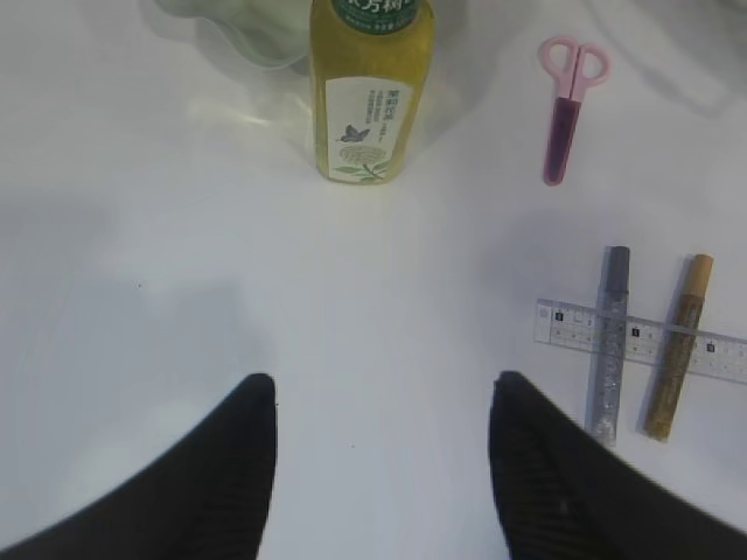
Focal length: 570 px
If this image were split down the middle into two tiles, which tile would lack the scissors, right or left?
left
Scanning the image column by column from right to left, which do you reach first, the scissors or the bottle at (371, 46)?
the scissors
A list sorted from nearest to farthest from the camera puts the scissors before the bottle at (371, 46). Is that order correct or wrong?
wrong
